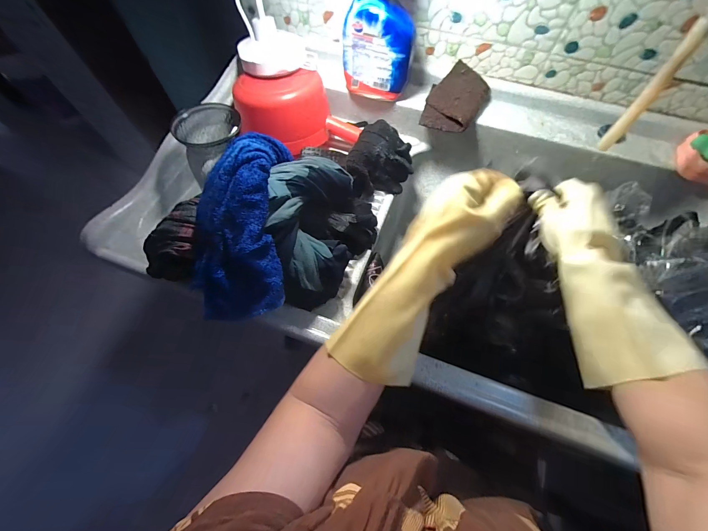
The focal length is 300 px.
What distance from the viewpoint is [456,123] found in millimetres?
539

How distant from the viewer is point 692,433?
0.23m

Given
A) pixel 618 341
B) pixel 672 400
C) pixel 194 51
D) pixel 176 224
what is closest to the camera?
pixel 672 400

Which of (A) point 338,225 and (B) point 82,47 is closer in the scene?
(A) point 338,225

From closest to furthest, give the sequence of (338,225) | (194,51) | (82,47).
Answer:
1. (338,225)
2. (82,47)
3. (194,51)

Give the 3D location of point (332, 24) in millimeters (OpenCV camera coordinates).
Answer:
(-41, -459, 566)

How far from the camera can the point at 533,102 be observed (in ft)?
1.77

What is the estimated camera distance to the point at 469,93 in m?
0.54

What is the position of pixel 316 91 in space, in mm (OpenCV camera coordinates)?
(-66, -307, 524)

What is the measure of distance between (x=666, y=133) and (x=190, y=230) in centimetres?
78.0

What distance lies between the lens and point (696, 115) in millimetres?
489

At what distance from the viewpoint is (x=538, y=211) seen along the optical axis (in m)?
0.41

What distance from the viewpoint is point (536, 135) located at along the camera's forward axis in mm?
526

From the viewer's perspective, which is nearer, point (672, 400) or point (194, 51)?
point (672, 400)

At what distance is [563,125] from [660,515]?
0.57m

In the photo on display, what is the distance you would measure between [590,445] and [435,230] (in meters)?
0.30

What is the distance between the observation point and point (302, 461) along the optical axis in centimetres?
24.2

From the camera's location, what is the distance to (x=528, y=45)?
0.49 meters

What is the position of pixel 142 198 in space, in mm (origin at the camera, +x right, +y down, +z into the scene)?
(-325, -102, 458)

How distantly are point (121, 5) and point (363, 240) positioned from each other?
108.5 cm

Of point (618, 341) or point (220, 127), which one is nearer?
point (618, 341)

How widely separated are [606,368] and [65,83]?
4.885ft

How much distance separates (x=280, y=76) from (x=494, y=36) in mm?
368
